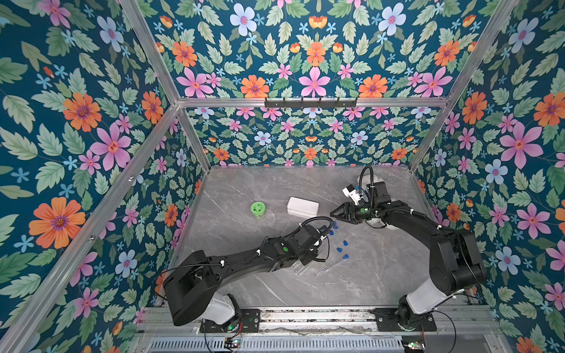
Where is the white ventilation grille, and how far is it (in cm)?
(324, 344), 71.4 cm
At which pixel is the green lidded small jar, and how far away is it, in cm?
(257, 209), 99.3 cm
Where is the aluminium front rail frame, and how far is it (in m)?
(490, 323), 0.756 m
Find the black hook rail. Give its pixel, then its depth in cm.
(337, 103), 93.4 cm
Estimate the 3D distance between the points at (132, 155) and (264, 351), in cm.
78.2
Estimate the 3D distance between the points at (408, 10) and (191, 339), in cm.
131.4
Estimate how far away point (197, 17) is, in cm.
72.1
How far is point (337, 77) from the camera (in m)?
0.88
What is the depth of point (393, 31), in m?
0.75
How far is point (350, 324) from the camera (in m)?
0.75
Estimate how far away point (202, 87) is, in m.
0.91
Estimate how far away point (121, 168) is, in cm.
68.6
